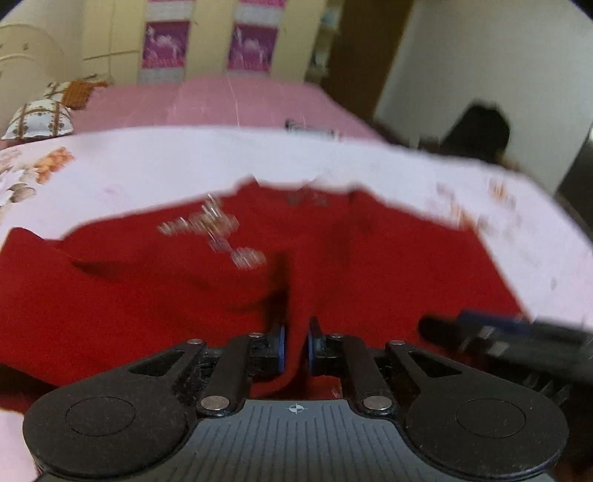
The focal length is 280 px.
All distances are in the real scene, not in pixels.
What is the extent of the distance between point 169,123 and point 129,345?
94.5cm

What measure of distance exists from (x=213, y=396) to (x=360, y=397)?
0.038 metres

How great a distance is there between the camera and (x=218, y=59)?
1.850 metres

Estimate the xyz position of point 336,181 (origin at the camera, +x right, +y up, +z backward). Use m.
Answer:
(0.048, 0.089, -0.321)

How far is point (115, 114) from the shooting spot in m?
0.953

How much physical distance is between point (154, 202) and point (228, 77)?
1526 millimetres

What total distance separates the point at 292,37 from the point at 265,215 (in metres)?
2.458

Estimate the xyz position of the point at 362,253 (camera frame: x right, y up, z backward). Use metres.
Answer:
(0.053, 0.001, -0.215)

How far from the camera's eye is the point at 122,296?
0.150 m

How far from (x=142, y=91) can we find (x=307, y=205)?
1.586 m

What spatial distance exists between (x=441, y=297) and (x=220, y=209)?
0.664 feet

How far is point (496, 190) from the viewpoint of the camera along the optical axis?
46.9 cm

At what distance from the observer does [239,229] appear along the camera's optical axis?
22.0 centimetres

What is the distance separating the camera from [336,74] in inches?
102.26

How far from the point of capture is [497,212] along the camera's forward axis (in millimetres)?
402

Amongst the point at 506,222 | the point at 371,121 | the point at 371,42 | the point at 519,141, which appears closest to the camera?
the point at 506,222

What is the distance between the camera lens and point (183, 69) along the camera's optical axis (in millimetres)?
1825

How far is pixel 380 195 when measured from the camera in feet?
1.070

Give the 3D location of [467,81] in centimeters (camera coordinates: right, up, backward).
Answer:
(164.4, 166.1, -186.8)

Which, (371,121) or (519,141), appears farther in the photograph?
(371,121)

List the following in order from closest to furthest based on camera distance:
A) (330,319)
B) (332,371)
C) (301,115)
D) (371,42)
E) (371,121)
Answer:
(332,371), (330,319), (301,115), (371,42), (371,121)

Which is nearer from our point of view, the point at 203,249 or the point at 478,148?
the point at 203,249

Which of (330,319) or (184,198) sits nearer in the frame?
(330,319)
